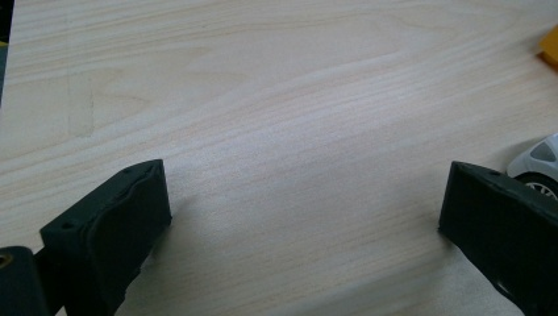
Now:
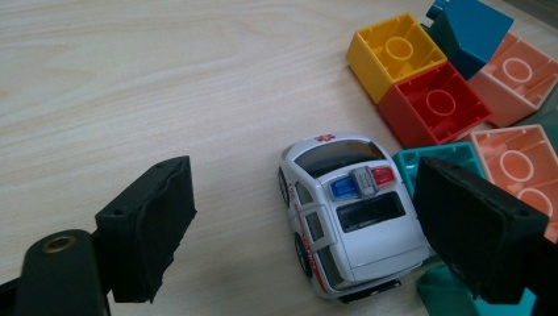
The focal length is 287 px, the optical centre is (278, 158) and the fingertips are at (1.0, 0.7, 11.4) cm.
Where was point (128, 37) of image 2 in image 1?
[273, 36]
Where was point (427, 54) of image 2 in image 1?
out of view
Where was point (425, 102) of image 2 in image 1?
out of view
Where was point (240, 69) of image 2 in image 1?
[411, 64]
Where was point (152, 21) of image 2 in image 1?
[295, 19]
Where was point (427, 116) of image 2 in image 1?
out of view
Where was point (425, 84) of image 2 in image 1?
out of view
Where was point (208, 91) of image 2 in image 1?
[383, 89]
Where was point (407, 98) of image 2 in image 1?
out of view
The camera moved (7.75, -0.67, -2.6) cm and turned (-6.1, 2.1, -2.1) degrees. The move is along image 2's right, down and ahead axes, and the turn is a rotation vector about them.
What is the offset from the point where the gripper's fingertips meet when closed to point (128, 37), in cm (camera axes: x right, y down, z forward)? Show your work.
Match in image 1: (273, 36)
Lens distortion: small
Without the rotation = (273, 36) rotated by (6.1, -2.1, 2.1) degrees = (267, -2)
Parallax in x = 267 − 128 = 139 px
Pixels from centre = 267 − 278 = -11 px
Depth = (focal length × move right − pixels from centre × move ahead) / parallax = (287 × 7.75 − (-11) × (-2.6)) / 139 = (2224.25 − 28.6) / 139 = 2195.65 / 139 = 15.8 cm
Right of the camera = (x − centre x) × depth / focal length = (128 − 278) × 15.8 / 287 = -8.3 cm
Down from the camera = (y − centre y) × depth / focal length = (37 − 158) × 15.8 / 287 = -6.7 cm
Offset = (right, down, depth) − fingertips = (-8.3, -6.7, 15.8) − (1.0, 0.7, 11.4) = (-9.3, -7.4, 4.4) cm
Would the fingertips close on that exact spot? no
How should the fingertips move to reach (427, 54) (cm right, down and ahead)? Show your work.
Match in image 1: out of view, so can't triangulate
Depth by eye ≈ 13.4 cm
Right of the camera = (x − centre x) × depth / focal length = (427 − 278) × 13.4 / 287 = 7.0 cm
Down from the camera = (y − centre y) × depth / focal length = (54 − 158) × 13.4 / 287 = -4.9 cm
Offset = (right, down, depth) − fingertips = (7.0, -4.9, 13.4) − (1.0, 0.7, 11.4) = (6.0, -5.6, 2.0) cm
Would the fingertips close on that exact spot? no
